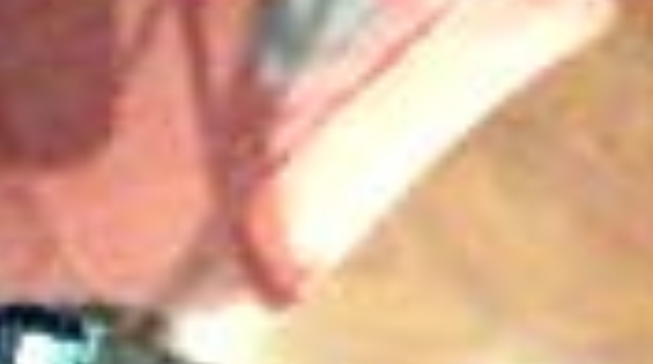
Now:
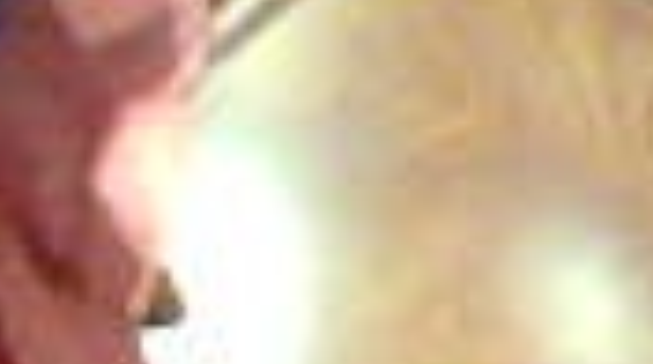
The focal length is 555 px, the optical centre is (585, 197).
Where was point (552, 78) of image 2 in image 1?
out of view
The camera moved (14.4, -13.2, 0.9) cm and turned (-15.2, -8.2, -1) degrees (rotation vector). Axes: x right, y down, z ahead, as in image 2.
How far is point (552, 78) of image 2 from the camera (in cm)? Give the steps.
In image 1: out of view, so can't triangulate
Depth by eye ≈ 19.4 cm
